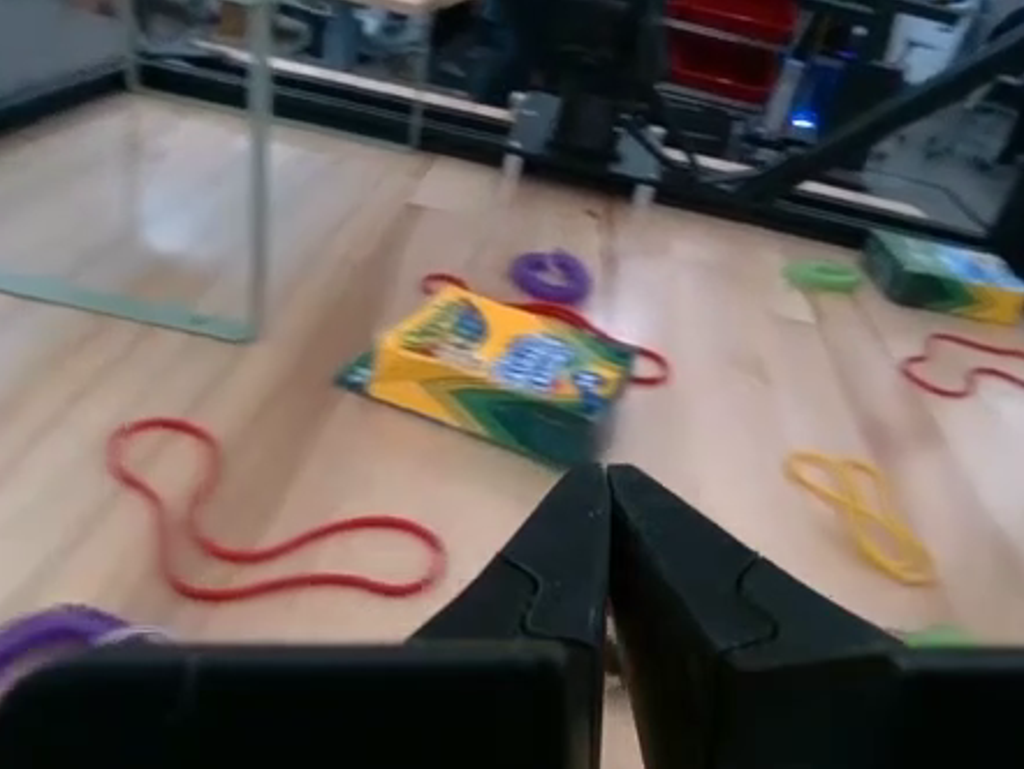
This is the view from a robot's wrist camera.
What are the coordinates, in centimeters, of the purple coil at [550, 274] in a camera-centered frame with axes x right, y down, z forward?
(0.7, -5.8, 44.4)
